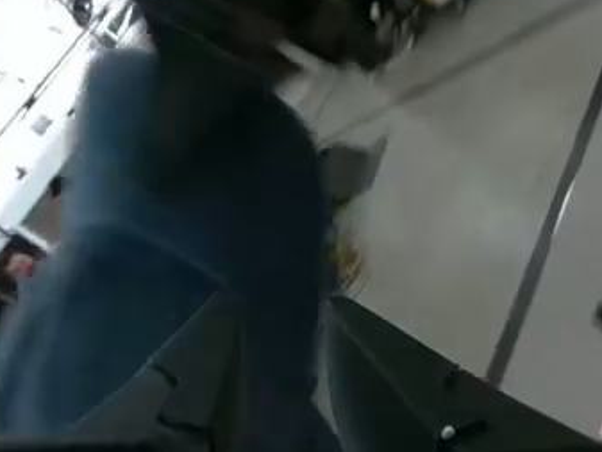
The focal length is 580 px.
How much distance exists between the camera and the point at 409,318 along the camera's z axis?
261.7 centimetres

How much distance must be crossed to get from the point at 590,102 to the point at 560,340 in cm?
113.0

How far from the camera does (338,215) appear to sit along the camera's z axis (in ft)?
13.087

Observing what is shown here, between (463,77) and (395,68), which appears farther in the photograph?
(395,68)

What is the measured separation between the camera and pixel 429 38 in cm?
459.1

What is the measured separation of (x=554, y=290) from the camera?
204.4cm

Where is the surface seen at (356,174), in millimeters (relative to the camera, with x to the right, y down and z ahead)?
(374, -366, 4140)

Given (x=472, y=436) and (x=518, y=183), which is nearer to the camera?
(x=472, y=436)

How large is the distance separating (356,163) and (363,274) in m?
1.234

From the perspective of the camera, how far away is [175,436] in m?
0.057

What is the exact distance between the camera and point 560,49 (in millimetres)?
2966

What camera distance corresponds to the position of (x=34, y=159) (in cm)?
298.3

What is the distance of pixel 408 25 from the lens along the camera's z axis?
487.8 cm

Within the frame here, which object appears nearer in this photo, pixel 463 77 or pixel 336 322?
pixel 336 322

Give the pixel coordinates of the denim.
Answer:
(179,231)

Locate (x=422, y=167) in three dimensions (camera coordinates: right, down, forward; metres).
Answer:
(0.682, -0.339, 3.404)

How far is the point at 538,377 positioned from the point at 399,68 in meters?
3.353

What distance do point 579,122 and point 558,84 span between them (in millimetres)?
382
